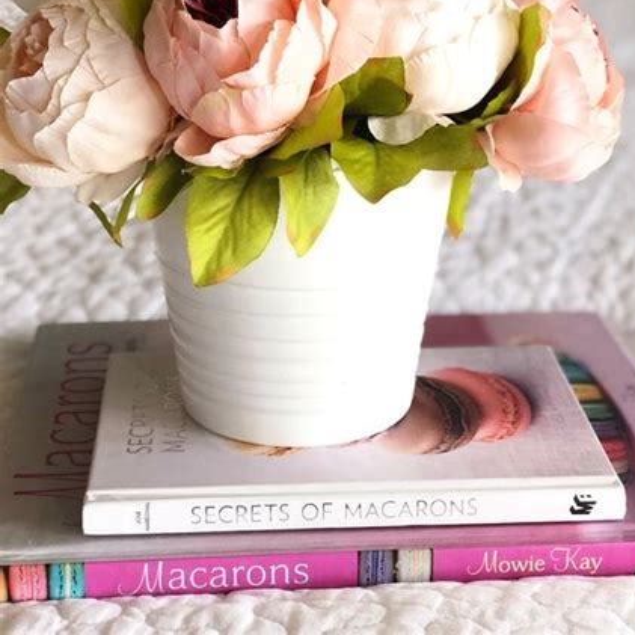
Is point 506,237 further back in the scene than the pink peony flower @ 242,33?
Yes.
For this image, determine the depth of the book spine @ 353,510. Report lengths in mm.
The depth of the book spine @ 353,510 is 864 mm.
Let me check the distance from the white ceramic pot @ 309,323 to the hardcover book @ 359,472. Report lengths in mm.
A straight line from the white ceramic pot @ 309,323 to the hardcover book @ 359,472 would be 63 mm long.
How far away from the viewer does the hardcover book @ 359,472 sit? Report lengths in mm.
Relative to the camera, the hardcover book @ 359,472 sits at a depth of 877 mm.
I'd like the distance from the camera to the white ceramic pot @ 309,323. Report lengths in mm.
Along the camera's viewing axis, the white ceramic pot @ 309,323 is 873 mm out.
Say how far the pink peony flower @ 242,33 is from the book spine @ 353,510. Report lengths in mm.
A string stretched from the pink peony flower @ 242,33 to the book spine @ 353,510 would measure 202 mm.
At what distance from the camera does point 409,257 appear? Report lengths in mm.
Relative to the camera, point 409,257 sits at a depth of 880 mm.
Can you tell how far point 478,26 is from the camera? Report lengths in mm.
Measured from the camera, point 478,26 is 816 mm away.
